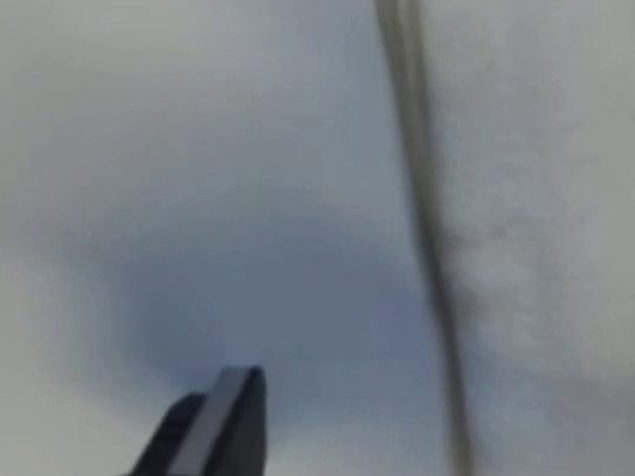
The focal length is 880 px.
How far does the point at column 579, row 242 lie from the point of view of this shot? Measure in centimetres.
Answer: 15.0
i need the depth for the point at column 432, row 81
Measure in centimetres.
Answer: 14.6
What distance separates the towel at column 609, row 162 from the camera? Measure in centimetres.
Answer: 14.9
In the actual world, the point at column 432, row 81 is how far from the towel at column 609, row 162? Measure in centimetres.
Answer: 3.3
